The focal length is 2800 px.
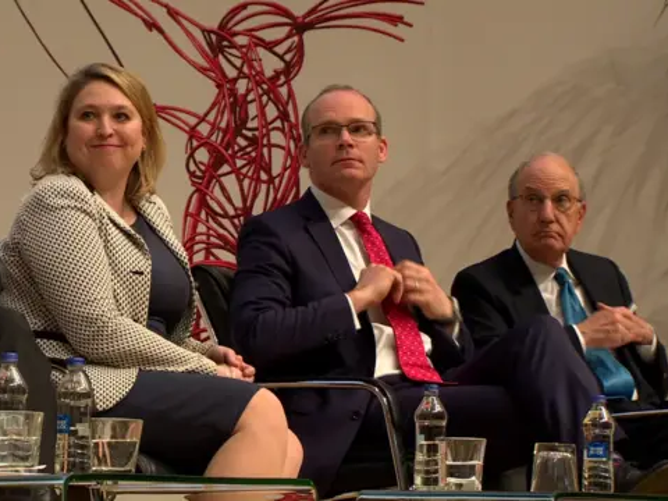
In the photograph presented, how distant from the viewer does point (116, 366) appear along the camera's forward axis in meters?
6.15

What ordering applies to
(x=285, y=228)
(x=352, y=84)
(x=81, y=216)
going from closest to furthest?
(x=81, y=216) < (x=285, y=228) < (x=352, y=84)

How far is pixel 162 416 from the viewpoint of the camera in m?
6.01

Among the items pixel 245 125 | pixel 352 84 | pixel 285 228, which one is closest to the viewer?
pixel 285 228

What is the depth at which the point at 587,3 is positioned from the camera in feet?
39.6

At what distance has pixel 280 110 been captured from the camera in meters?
9.41

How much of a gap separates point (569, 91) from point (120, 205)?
5.46m

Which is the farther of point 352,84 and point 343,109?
point 352,84

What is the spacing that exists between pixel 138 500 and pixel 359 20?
8.00 meters

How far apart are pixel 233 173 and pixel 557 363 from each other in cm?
278

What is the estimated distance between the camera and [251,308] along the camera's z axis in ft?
23.5

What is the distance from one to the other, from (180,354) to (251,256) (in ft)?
3.65

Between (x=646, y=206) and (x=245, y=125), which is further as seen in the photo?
(x=646, y=206)

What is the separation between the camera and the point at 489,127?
468 inches

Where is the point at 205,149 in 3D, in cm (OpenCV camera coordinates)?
(-47, -37, 1029)

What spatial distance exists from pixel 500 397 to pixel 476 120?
5.02 meters

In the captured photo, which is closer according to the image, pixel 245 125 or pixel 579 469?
pixel 579 469

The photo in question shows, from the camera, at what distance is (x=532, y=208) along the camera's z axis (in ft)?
27.9

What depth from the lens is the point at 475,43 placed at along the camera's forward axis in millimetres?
11915

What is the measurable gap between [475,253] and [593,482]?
19.4 ft

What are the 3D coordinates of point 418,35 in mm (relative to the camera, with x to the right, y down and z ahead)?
(355, -906, 11782)

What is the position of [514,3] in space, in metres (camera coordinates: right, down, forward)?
(0.77, -1.06, 11.99)

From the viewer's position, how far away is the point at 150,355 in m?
6.23
